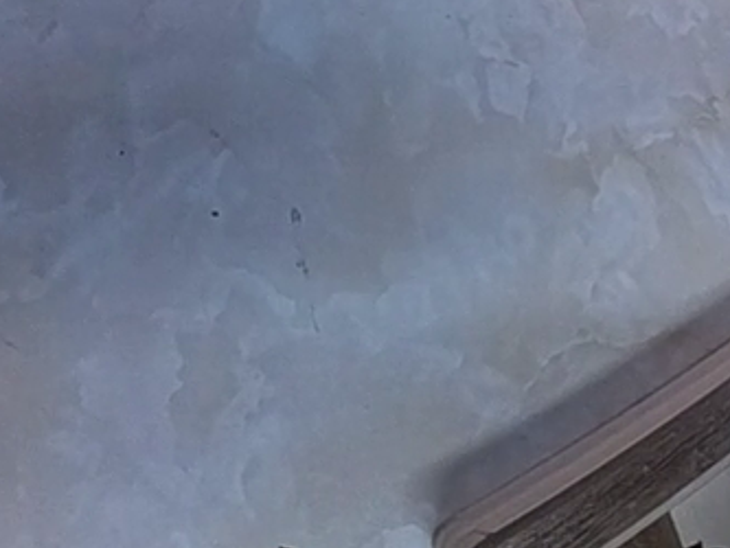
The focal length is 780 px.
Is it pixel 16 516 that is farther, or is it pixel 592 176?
pixel 592 176

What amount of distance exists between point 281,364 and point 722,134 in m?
0.159

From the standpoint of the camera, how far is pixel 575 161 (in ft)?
0.711

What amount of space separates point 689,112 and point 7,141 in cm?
20.1

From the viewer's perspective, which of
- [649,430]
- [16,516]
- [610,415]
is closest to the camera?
[16,516]

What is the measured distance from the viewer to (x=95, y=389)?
18.0 centimetres

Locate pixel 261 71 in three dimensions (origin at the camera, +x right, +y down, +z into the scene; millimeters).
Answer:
(-27, -51, 194)

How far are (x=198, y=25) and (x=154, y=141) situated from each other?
0.106 feet

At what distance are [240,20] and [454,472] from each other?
13.1cm

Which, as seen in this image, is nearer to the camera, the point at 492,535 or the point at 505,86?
the point at 492,535

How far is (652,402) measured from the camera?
0.214 m

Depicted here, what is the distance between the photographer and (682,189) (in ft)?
0.745

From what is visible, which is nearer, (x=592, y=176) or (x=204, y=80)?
(x=204, y=80)

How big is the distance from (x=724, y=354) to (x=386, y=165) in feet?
0.393

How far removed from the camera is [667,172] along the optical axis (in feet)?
0.740

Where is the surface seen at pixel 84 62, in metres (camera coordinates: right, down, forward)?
(-0.072, -0.051, 0.181)

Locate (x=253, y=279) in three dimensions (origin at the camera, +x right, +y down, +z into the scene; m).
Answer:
(-0.028, 0.002, 0.191)

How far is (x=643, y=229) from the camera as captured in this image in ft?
0.729

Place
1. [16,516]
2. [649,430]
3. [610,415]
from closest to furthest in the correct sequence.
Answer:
[16,516], [649,430], [610,415]

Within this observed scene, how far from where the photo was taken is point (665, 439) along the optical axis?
192 millimetres

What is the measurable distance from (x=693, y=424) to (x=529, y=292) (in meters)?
0.059

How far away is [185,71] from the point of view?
18.8 cm

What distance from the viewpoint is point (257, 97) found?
19.3 centimetres
